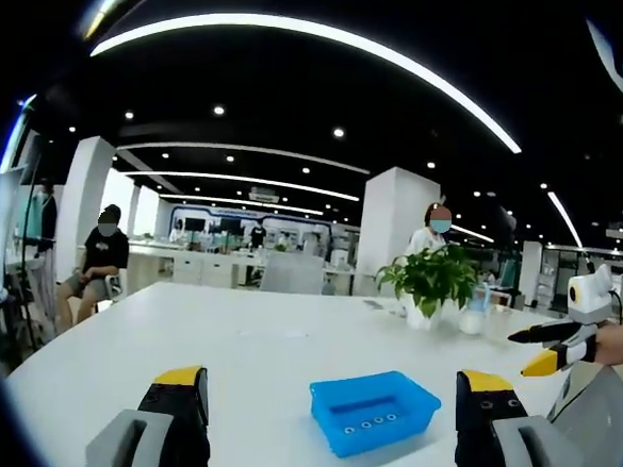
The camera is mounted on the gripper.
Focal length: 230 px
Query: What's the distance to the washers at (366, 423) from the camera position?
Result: 23.2 cm
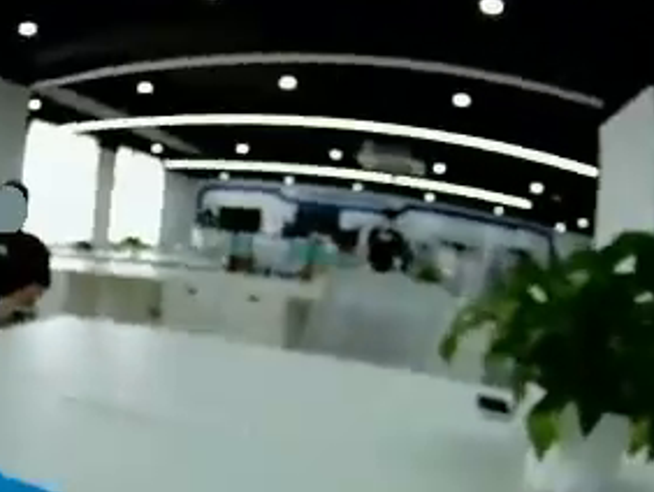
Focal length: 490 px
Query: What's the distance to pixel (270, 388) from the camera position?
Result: 74.4 cm
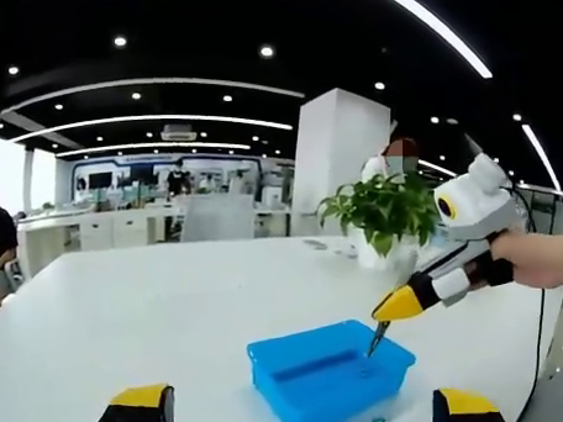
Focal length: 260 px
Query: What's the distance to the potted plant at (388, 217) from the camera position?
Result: 70.6 cm
